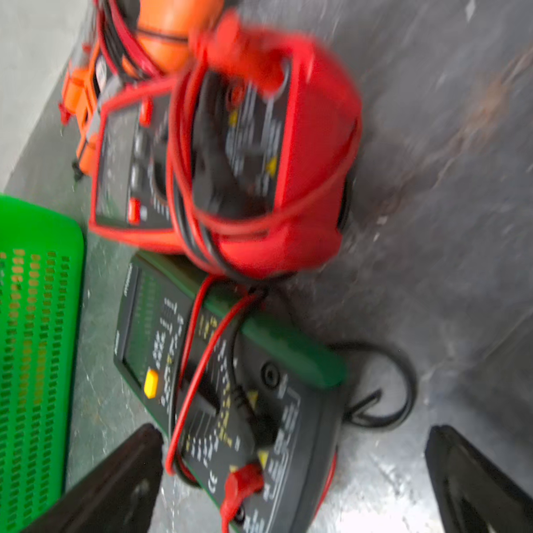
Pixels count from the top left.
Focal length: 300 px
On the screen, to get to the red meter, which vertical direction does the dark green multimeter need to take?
up
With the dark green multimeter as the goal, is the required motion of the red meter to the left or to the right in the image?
right
